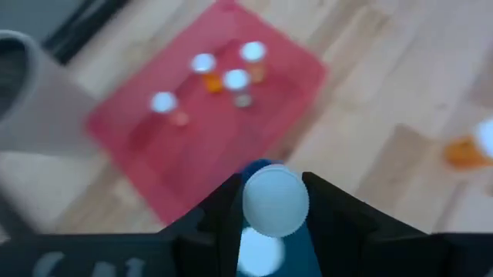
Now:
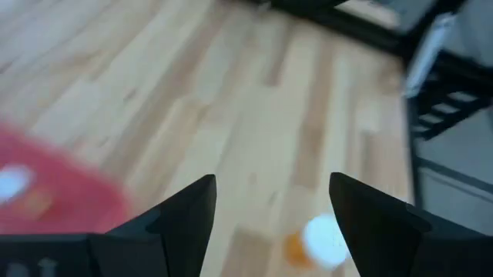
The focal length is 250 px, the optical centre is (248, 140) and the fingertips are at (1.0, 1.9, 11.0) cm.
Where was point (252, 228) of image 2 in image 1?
[415, 127]
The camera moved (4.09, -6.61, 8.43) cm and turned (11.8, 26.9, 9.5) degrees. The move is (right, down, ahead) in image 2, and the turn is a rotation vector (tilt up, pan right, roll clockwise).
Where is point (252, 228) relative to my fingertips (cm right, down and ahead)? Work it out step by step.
Match in image 1: (415, 127)
Lens distortion: small
With the camera's turn undone = (415, 127) rotated by (-11.8, -26.9, -9.5) degrees = (279, 163)
Parallax in y = 163 - 228 = -65 px
Pixels from centre = 163 - 140 = 23 px
Depth = (focal length * move down - pixels from centre * move ahead) / parallax = (250 * (-6.61) - 23 * 8.43) / (-65) = (-1652.5 - 193.89) / (-65) = -1846.39 / (-65) = 28.4 cm
Right of the camera = (x - centre x) * depth / focal length = (252 - 248) * 28.4 / 250 = 0.5 cm
Down from the camera = (y - centre y) * depth / focal length = (228 - 140) * 28.4 / 250 = 10.0 cm
Offset = (right, down, depth) - fingertips = (0.5, 10.0, 28.4) - (1.0, 1.9, 11.0) = (-0.5, 8.1, 17.4) cm
Between the fingers? no
